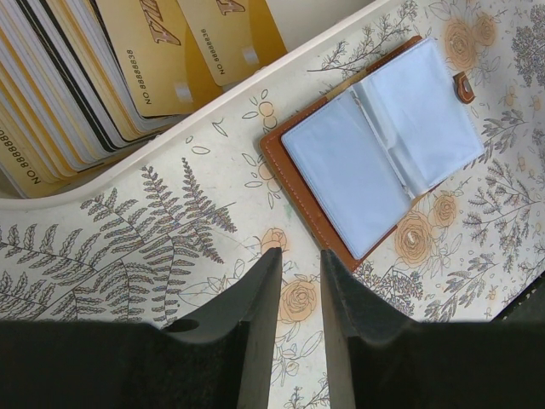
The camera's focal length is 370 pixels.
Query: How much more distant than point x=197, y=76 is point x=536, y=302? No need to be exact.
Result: 6 in.
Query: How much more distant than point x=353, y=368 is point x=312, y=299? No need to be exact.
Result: 7 in.
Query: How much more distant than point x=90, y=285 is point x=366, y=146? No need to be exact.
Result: 2 in.
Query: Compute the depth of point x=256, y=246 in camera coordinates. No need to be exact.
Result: 9 in.
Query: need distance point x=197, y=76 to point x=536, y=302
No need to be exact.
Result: 14 in.
